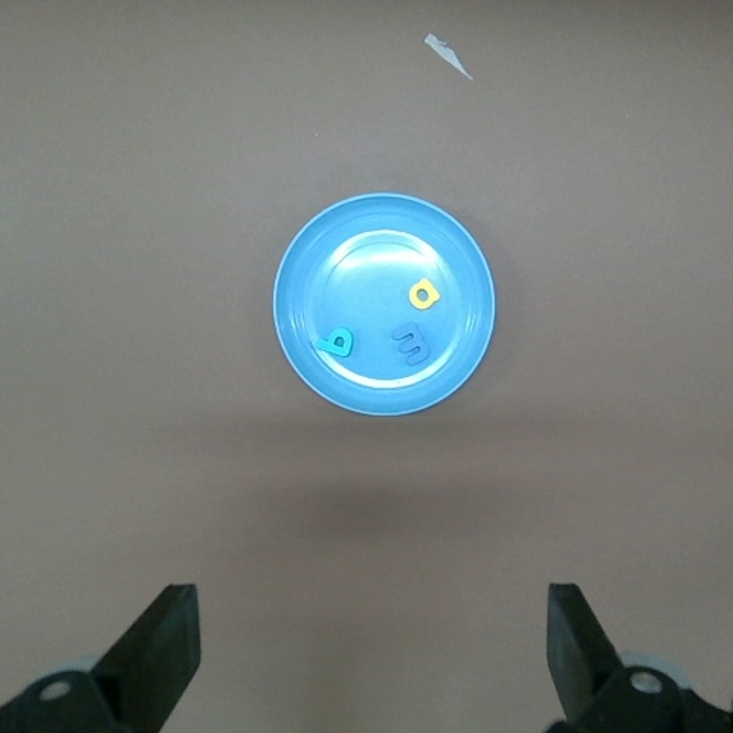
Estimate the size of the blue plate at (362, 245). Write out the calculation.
Physical size ≈ 19.9 cm
Edge pixels: (272, 303), (495, 303)
Size in the image = 495 − 272 = 223 px
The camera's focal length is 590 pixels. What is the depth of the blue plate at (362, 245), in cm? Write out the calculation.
Distance from the camera = focal length × physical size ÷ size in the image = 590 × 19.9 ÷ 223 = 52.7 cm
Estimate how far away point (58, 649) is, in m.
0.588
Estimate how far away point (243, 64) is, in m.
0.521
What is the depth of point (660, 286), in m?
0.557
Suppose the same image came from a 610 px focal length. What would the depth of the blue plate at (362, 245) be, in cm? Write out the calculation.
Distance from the camera = focal length × physical size ÷ size in the image = 610 × 19.9 ÷ 223 = 54.4 cm
